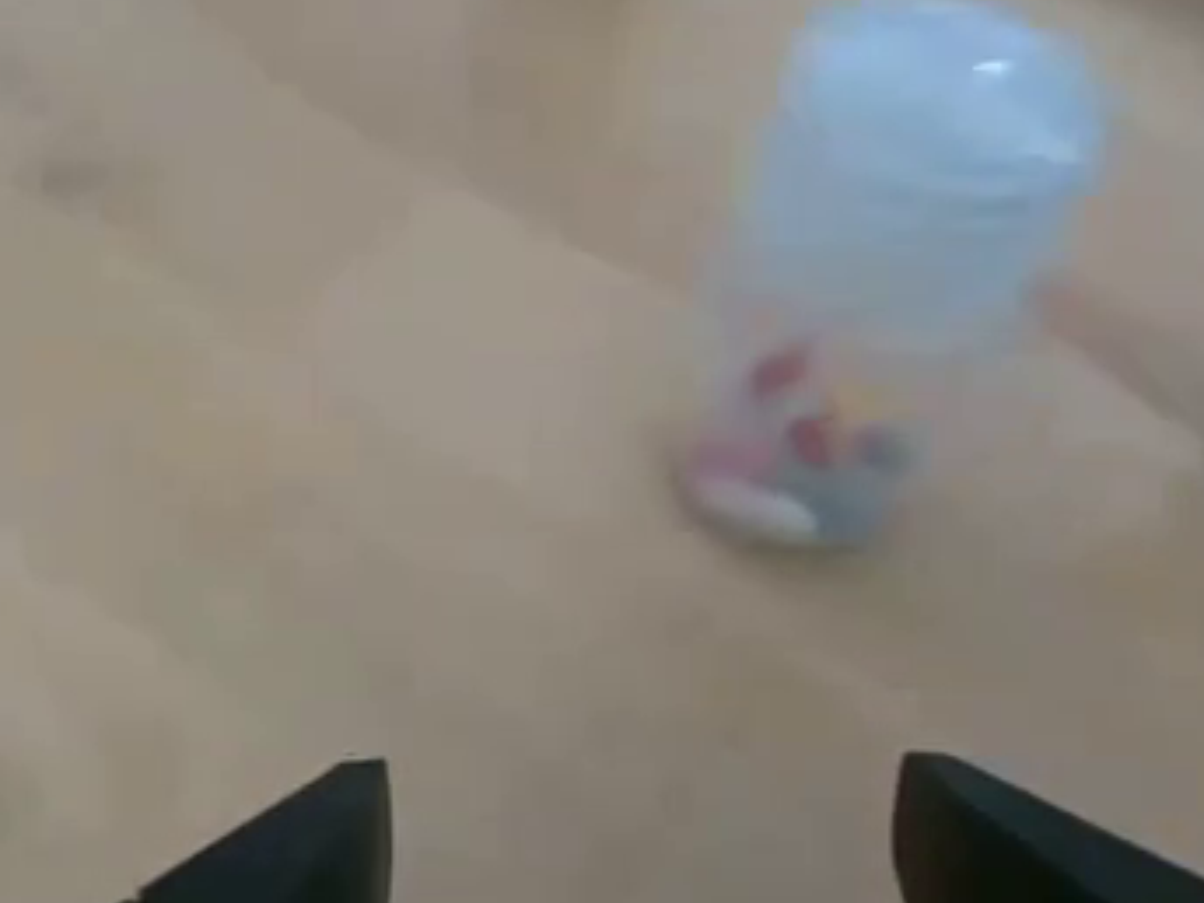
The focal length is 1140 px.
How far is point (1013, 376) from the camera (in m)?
0.17
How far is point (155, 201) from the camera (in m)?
0.18
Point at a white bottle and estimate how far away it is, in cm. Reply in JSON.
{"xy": [925, 169], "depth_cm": 10.7}
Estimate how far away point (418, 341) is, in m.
0.17
